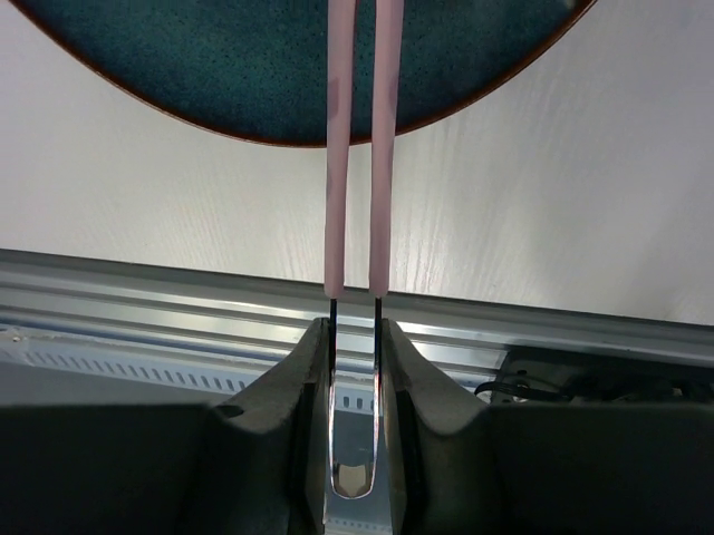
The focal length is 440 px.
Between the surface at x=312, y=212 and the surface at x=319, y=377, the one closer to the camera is the surface at x=319, y=377.
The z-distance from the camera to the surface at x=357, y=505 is 56.6cm.
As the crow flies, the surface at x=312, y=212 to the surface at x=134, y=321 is 18.8cm.
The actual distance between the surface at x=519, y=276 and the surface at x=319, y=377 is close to 17.2cm.
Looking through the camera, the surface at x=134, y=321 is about 32.5cm away.
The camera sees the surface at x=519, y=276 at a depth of 23.7cm.
